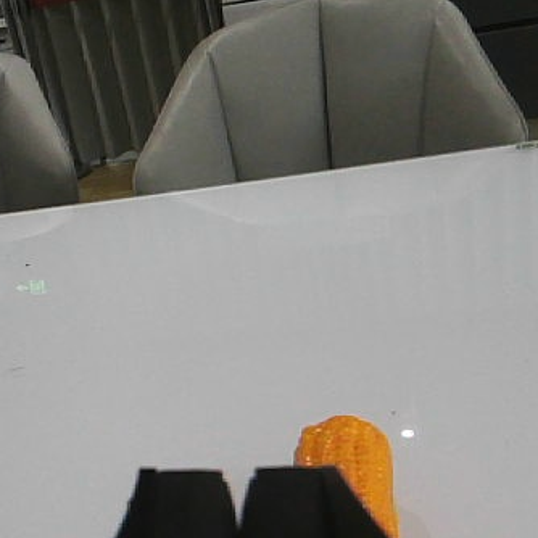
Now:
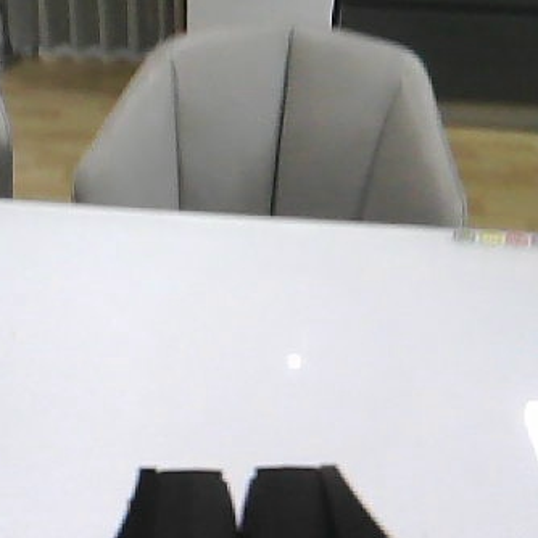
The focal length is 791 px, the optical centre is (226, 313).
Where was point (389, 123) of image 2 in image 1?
[430, 60]
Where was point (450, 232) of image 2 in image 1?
[512, 146]
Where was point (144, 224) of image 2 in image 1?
[203, 195]
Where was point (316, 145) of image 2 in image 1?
[362, 102]
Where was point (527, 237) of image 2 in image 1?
out of view
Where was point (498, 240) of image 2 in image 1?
out of view
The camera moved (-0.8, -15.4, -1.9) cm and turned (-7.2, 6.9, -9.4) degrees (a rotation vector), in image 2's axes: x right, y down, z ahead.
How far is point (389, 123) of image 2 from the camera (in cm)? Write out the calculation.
In image 1: (430, 60)
Lens distortion: small
With the camera's turn undone = (430, 60) rotated by (7.2, -6.9, 9.4) degrees = (385, -15)
Parallax in y = -15 - 123 = -138 px
Pixels from centre = -15 - 313 = -328 px
Depth = (focal length * move down - pixels from centre * move ahead) / parallax = (791 * (-15.4) - (-328) * (-1.9)) / (-138) = (-12181.4 - 623.2) / (-138) = -12804.6 / (-138) = 92.8 cm
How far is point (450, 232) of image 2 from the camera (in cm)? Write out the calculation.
In image 1: (512, 146)
Lens distortion: small
With the camera's turn undone = (512, 146) rotated by (7.2, -6.9, 9.4) degrees = (447, 89)
Parallax in y = 89 - 232 = -143 px
Pixels from centre = 89 - 313 = -224 px
Depth = (focal length * move down - pixels from centre * move ahead) / parallax = (791 * (-15.4) - (-224) * (-1.9)) / (-143) = (-12181.4 - 425.6) / (-143) = -12607 / (-143) = 88.2 cm
